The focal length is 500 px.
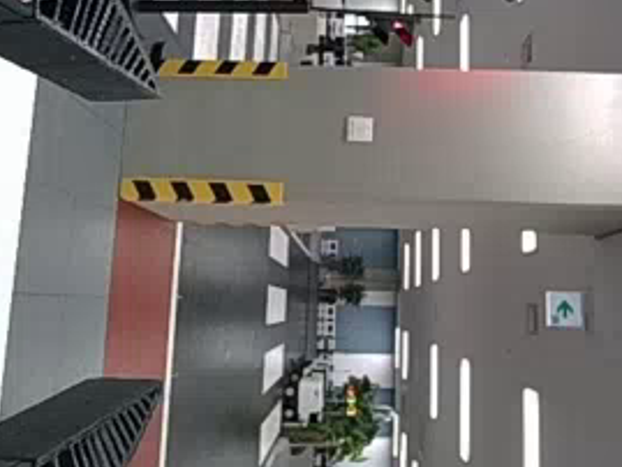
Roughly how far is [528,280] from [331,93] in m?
2.371

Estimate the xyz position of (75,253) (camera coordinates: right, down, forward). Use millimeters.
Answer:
(-960, 81, 2108)

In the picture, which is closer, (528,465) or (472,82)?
(472,82)

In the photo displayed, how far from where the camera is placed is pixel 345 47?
7647mm

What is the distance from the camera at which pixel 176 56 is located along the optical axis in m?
3.168

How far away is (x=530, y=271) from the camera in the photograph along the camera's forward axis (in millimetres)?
3809

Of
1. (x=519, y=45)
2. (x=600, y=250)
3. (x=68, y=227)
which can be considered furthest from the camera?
(x=519, y=45)

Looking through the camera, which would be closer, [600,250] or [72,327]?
[72,327]

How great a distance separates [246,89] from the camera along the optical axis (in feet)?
8.101

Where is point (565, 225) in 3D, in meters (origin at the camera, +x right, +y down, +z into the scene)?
(1.394, -0.044, 2.659)

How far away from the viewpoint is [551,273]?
3.448 meters

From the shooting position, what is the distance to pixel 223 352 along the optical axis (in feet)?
14.911

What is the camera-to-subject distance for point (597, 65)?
9.962 feet

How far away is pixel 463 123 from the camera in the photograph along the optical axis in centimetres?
233.8

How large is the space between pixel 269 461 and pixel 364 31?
6.389 meters

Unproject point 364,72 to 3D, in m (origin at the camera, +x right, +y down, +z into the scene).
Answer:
(0.261, -0.781, 2.428)

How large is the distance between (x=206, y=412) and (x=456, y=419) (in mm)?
2763

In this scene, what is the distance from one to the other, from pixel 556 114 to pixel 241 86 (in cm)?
151.3

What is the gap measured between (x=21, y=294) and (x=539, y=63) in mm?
3903

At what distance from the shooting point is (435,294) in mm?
6421

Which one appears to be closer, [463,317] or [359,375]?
[463,317]

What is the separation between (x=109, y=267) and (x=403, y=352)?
6.399 m

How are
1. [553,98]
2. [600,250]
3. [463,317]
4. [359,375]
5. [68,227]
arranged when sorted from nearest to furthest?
[68,227], [553,98], [600,250], [463,317], [359,375]
